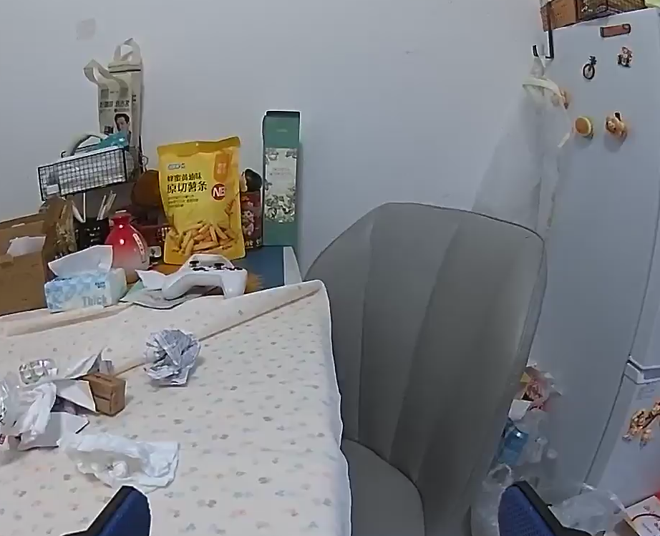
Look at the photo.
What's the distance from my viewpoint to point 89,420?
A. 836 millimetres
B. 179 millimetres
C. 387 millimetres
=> C.
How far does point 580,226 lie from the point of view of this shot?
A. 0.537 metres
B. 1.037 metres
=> B.
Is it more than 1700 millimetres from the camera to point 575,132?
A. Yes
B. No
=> B.
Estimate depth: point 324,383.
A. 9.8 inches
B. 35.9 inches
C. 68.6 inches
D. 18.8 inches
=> D.
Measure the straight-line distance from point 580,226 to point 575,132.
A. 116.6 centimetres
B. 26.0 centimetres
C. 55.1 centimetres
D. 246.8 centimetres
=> B.
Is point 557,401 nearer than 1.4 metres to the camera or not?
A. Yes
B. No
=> A.
